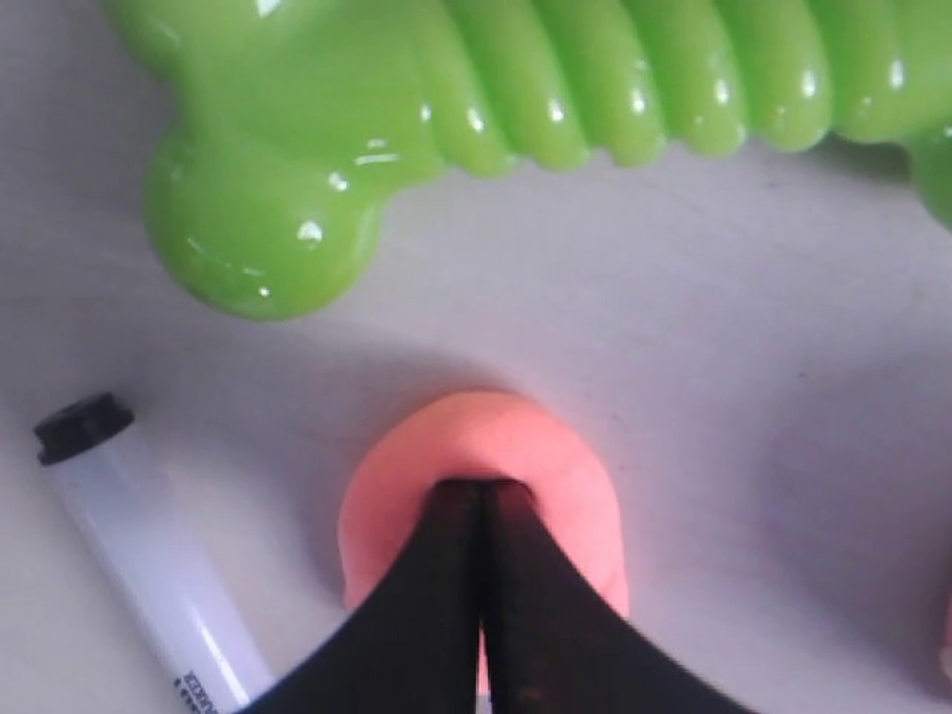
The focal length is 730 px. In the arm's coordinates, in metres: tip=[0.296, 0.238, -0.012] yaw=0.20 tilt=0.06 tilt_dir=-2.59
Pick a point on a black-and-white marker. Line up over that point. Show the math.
Black-and-white marker: at (142, 561)
Where the gripper would land: (485, 499)
Error right in the image ≈ -0.056 m
Error up in the image ≈ -0.007 m
Image right, in the arm's axes = (cos(yaw), sin(yaw)) = (cos(0.20), sin(0.20)) = (0.980, 0.199)
Image up, in the arm's axes = (-sin(yaw), cos(yaw)) = (-0.199, 0.980)
Move = error right · image right + error up · image up = -0.056 · (0.980, 0.199) + (-0.007) · (-0.199, 0.980) = (-0.053, -0.018) m
Target = tip + move = (0.296, 0.238) + (-0.053, -0.018) = (0.243, 0.220) m
Length of the move = √((-0.053)² + (-0.018)²) = 0.056 m
Lined up already (within 0.02 m)? 0.056 ≥ 0.02, so no
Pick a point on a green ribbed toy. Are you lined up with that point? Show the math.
Green ribbed toy: at (490, 89)
Where the gripper would land: (485, 499)
Error right in the image ≈ -0.001 m
Error up in the image ≈ 0.070 m
Image right, in the arm's axes = (cos(yaw), sin(yaw)) = (cos(0.20), sin(0.20)) = (0.980, 0.199)
Image up, in the arm's axes = (-sin(yaw), cos(yaw)) = (-0.199, 0.980)
Move = error right · image right + error up · image up = -0.001 · (0.980, 0.199) + 0.070 · (-0.199, 0.980) = (-0.015, 0.068) m
Target = tip + move = (0.296, 0.238) + (-0.015, 0.068) = (0.281, 0.306) m
Length of the move = √((-0.015)² + 0.068²) = 0.070 m
Lined up (within 0.02 m)? 0.070 ≥ 0.02, so no
